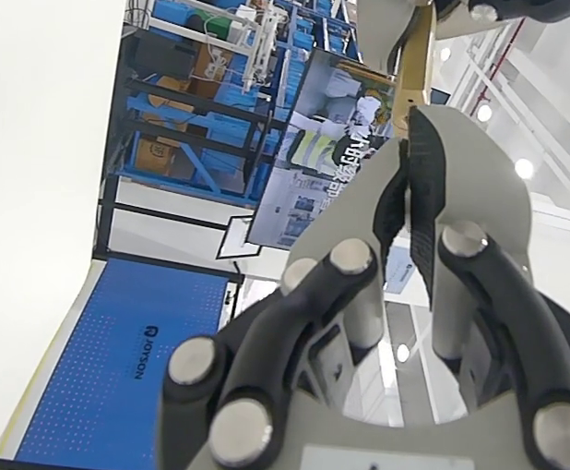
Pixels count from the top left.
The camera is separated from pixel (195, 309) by 4.38 meters.
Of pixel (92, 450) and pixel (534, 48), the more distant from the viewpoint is pixel (534, 48).
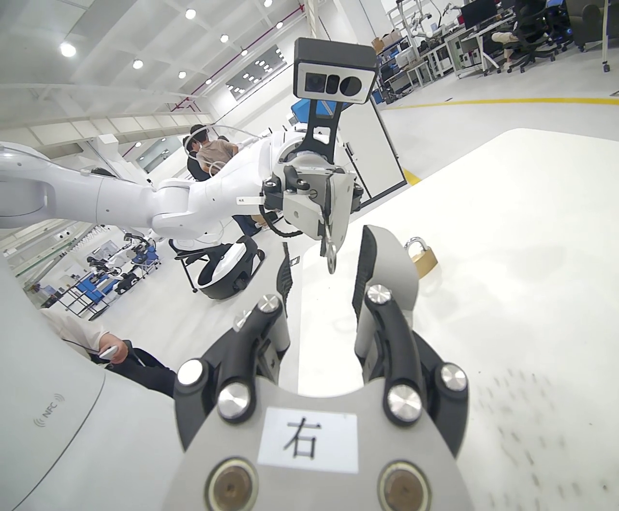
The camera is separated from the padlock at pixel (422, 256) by 0.34 meters.
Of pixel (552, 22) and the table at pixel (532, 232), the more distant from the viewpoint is pixel (552, 22).
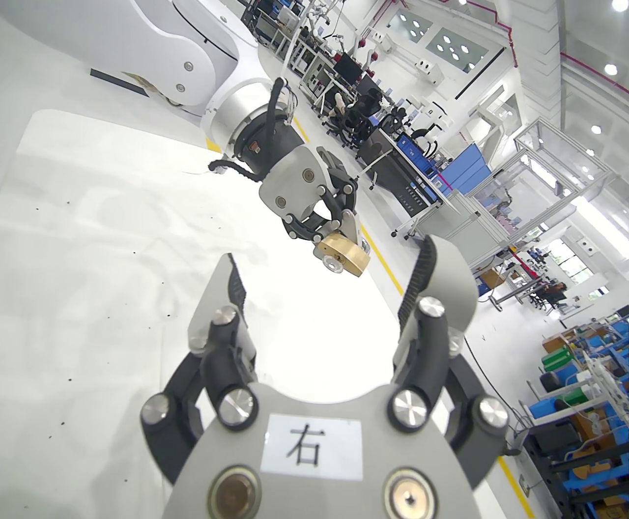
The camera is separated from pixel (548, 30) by 3.07 meters.
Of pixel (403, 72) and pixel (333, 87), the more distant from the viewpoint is pixel (403, 72).
